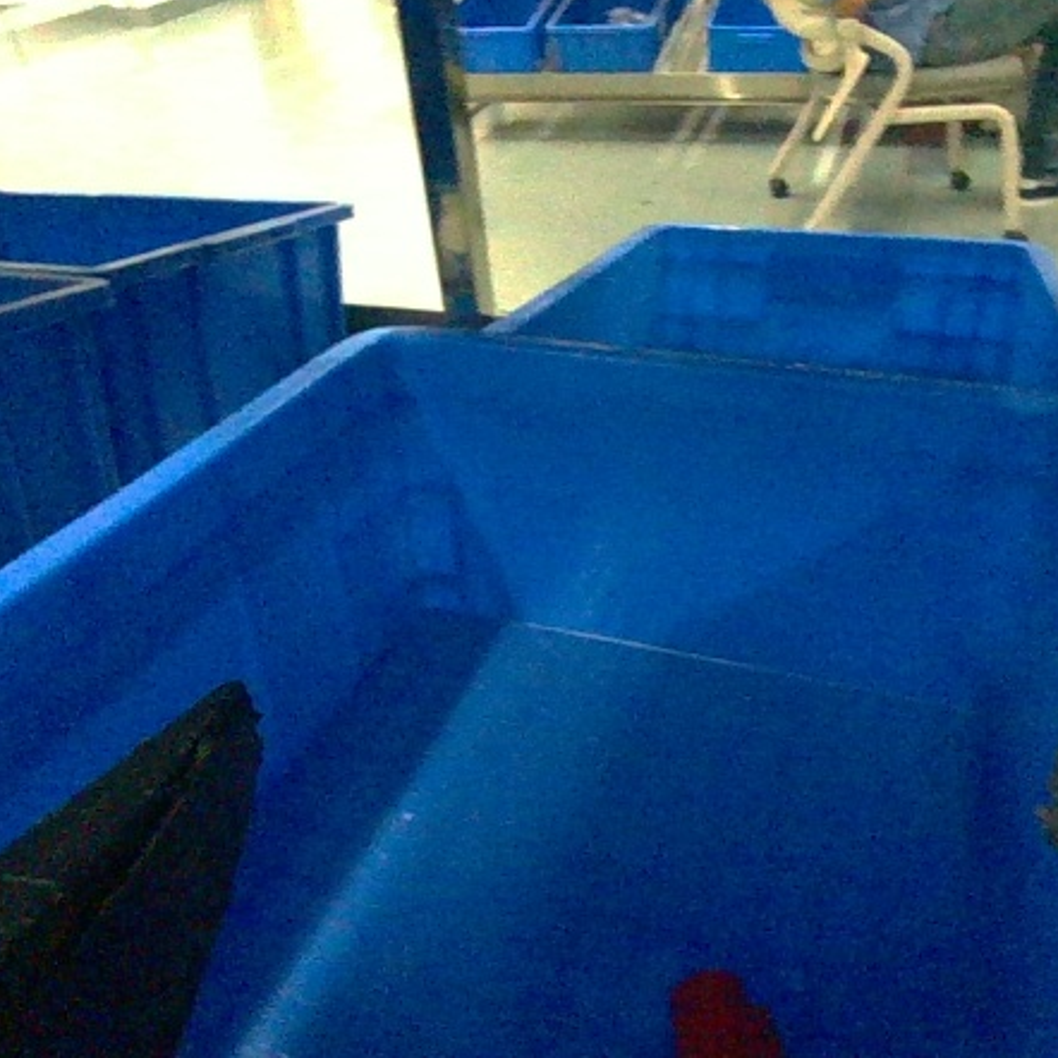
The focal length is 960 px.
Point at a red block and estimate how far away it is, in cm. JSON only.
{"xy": [724, 1020], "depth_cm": 31.9}
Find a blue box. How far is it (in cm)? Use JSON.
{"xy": [367, 365], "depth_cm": 44.6}
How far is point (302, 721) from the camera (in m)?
0.43
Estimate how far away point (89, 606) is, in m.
0.30
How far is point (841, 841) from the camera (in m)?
0.39
